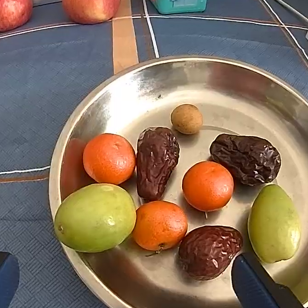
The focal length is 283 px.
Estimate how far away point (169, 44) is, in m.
0.288
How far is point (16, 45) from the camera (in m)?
0.321
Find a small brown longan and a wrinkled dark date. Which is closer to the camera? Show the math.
Small brown longan: at (186, 118), depth ≈ 22.4 cm
Wrinkled dark date: at (210, 252), depth ≈ 16.2 cm
Compare the depths: 16.2 < 22.4
Closer: wrinkled dark date
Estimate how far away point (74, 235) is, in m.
0.149
